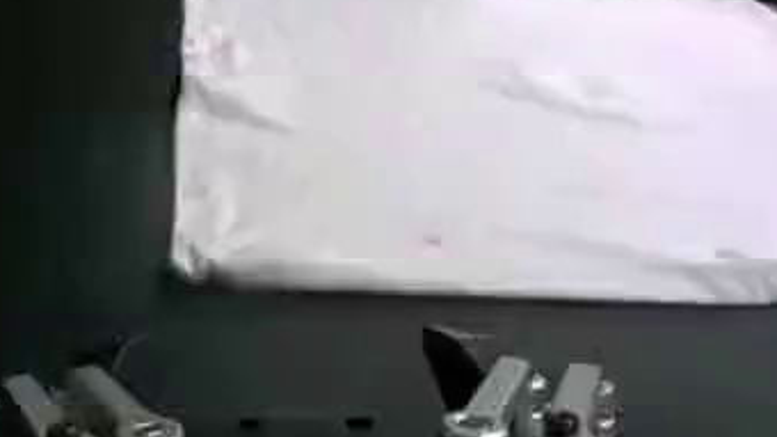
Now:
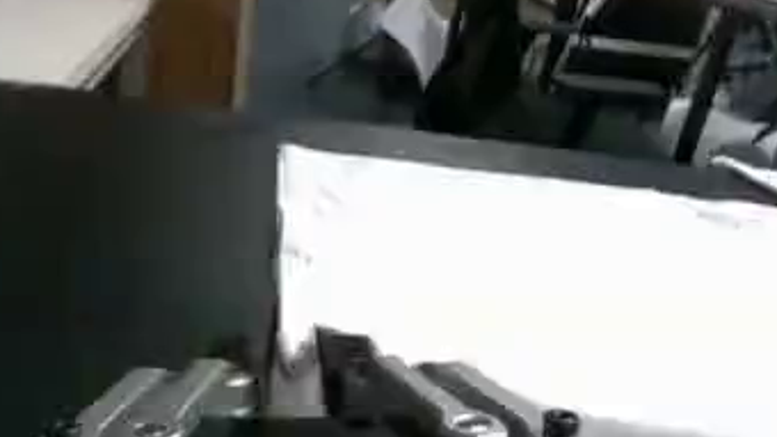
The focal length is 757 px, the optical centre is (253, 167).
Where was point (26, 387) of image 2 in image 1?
[16, 96]
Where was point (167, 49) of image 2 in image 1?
out of view
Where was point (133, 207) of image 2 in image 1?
out of view
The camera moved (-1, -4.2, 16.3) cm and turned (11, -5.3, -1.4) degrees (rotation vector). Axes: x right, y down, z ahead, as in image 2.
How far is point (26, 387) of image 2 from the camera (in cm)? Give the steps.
In image 1: (16, 96)
Lens distortion: small
With the camera's turn undone = (16, 96) rotated by (-11, 5.3, 1.4) degrees = (91, 237)
Shift in y = 237 − 387 = -150 px
Pixels from centre = 237 − 167 = 70 px
Depth = (focal length × move down − pixels from centre × move ahead) ÷ shift = (757 × (-4.2) − 70 × 16.3) ÷ (-150) = (-3179.4 − 1141) ÷ (-150) = -4320.4 ÷ (-150) = 28.8 cm
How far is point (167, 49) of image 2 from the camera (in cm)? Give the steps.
In image 1: out of view, so can't triangulate
Depth by eye ≈ 119.6 cm
